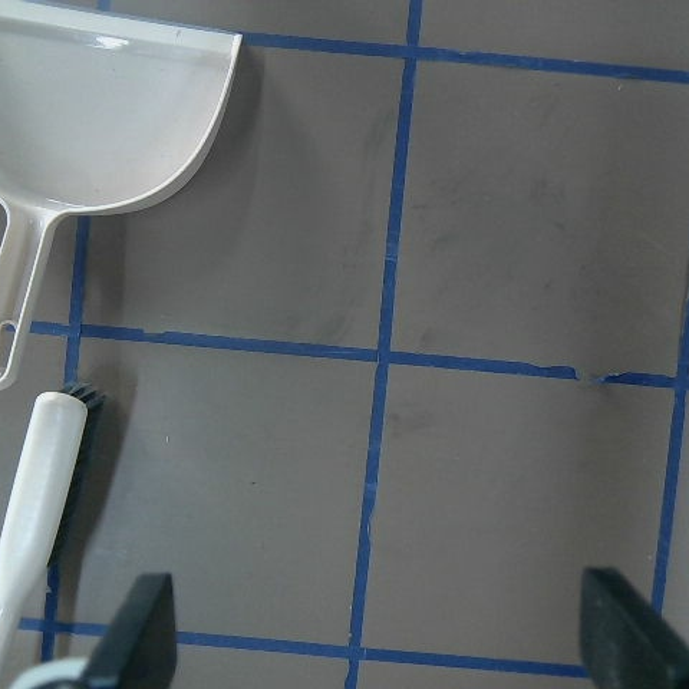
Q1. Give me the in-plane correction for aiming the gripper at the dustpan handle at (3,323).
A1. Shift 0.235 m to the left and 0.045 m up.

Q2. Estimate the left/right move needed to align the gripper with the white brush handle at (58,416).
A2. Approximately 0.200 m to the left.

